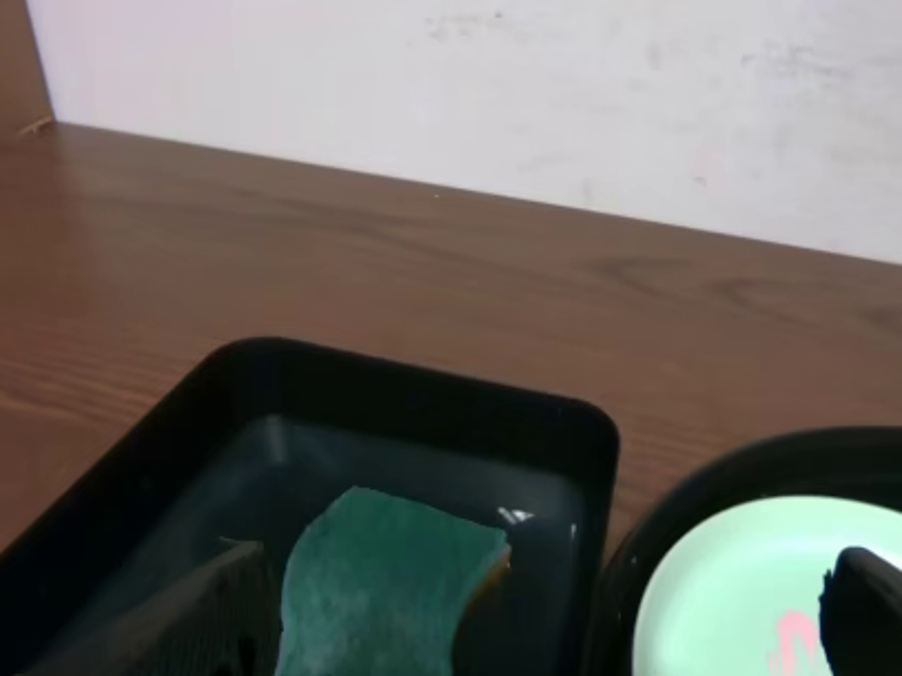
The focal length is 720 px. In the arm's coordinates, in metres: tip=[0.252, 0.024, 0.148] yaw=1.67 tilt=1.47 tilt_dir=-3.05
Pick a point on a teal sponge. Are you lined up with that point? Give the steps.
Teal sponge: pixel (393, 561)
Going straight down, the gripper lands: below the picture
Offset right in the picture ≈ -0.040 m
Offset up in the picture ≈ 0.107 m
Picture right, in the arm's axes = (cos(yaw), sin(yaw)) = (cos(1.67), sin(1.67)) = (-0.099, 0.995)
Picture up, in the arm's axes = (-sin(yaw), cos(yaw)) = (-0.995, -0.099)
Move = offset right × picture right + offset up × picture up = -0.040 × (-0.099, 0.995) + 0.107 × (-0.995, -0.099) = (-0.103, -0.050) m
Target = tip + move = (0.252, 0.024) + (-0.103, -0.050) = (0.149, -0.026) m
Distance to move = √((-0.103)² + (-0.050)²) = 0.114 m
Lined up (within 0.02 m)? 0.114 ≥ 0.02, so no
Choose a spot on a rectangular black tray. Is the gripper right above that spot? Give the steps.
Rectangular black tray: pixel (298, 420)
Going straight down, the gripper lands: below the picture
Offset right in the picture ≈ -0.106 m
Offset up in the picture ≈ 0.209 m
Picture right, in the arm's axes = (cos(yaw), sin(yaw)) = (cos(1.67), sin(1.67)) = (-0.099, 0.995)
Picture up, in the arm's axes = (-sin(yaw), cos(yaw)) = (-0.995, -0.099)
Move = offset right × picture right + offset up × picture up = -0.106 × (-0.099, 0.995) + 0.209 × (-0.995, -0.099) = (-0.197, -0.126) m
Target = tip + move = (0.252, 0.024) + (-0.197, -0.126) = (0.055, -0.102) m
Distance to move = √((-0.197)² + (-0.126)²) = 0.234 m
Lined up (within 0.02 m)? 0.234 ≥ 0.02, so no
